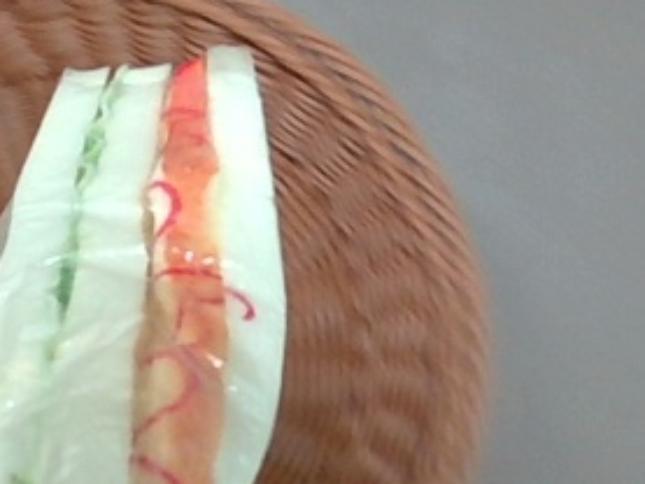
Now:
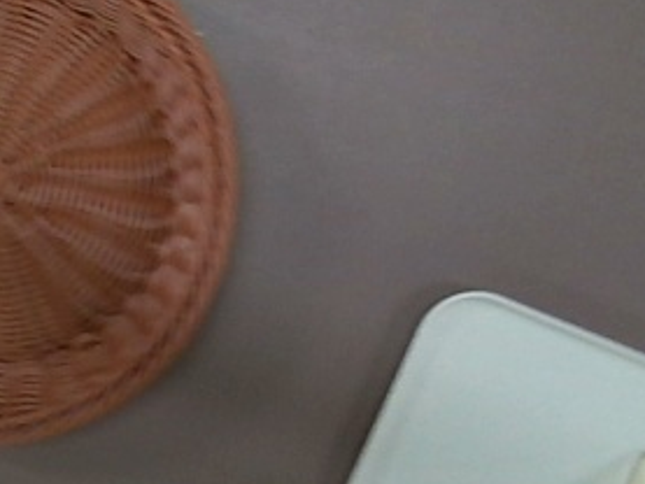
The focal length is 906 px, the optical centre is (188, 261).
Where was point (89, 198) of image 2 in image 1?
hidden
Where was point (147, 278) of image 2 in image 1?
out of view
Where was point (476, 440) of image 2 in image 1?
out of view
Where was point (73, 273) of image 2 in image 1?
out of view
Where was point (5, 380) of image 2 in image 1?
out of view
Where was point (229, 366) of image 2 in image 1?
out of view
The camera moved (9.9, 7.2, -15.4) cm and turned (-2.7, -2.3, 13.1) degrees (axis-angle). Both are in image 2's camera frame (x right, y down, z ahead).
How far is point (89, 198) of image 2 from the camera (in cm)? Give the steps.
Same point in image 1: hidden, so can't triangulate
Depth ≈ 52.2 cm
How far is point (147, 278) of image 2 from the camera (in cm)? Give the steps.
Same point in image 1: out of view, so can't triangulate
Depth ≈ 51.8 cm
